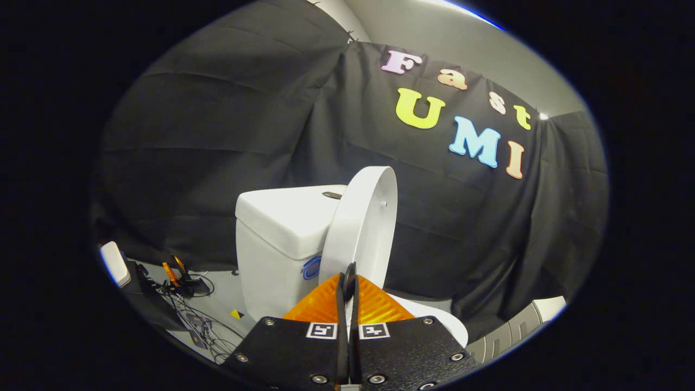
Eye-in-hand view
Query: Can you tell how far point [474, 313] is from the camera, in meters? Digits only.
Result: 0.761
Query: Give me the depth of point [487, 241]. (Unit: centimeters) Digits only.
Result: 87.3
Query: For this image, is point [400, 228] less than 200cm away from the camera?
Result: Yes
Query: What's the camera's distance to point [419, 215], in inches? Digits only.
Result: 36.5
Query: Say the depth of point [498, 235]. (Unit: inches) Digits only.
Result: 33.5
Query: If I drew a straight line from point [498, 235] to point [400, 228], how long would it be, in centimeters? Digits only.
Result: 68.5
